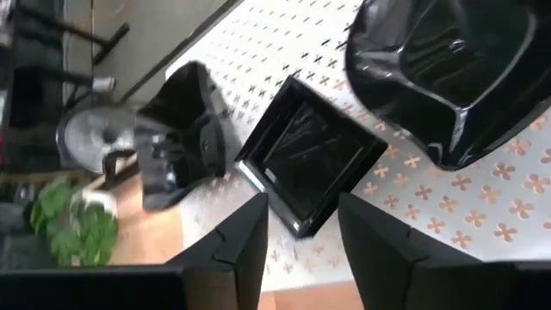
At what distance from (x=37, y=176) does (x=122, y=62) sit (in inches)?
47.58

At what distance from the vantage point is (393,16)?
0.403 feet

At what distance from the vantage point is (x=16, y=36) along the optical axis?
2006mm

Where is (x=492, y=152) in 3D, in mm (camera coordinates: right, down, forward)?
(90, -1, 117)

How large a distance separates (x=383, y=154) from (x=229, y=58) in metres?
0.149

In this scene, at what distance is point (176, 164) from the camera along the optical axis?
0.223 metres

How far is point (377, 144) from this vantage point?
132 millimetres

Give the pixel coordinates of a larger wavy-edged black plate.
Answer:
(448, 77)

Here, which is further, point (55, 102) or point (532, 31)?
point (55, 102)

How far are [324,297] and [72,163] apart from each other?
77.29 inches

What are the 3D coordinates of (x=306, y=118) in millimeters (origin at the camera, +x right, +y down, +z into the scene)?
(15, -21, 158)

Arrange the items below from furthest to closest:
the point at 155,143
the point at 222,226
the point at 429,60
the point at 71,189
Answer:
the point at 71,189 → the point at 155,143 → the point at 429,60 → the point at 222,226

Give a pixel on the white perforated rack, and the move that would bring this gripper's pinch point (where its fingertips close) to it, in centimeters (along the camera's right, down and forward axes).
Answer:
[413,185], offset (5.4, -0.4, 2.5)

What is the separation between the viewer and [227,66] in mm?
228

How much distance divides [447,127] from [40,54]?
4.513 metres

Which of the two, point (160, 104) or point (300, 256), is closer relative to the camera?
point (300, 256)

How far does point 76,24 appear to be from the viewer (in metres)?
3.356

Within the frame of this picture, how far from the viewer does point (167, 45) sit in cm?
217.2

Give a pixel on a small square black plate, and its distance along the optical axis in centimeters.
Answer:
(310, 164), 15.4 centimeters

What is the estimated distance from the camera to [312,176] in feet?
0.498
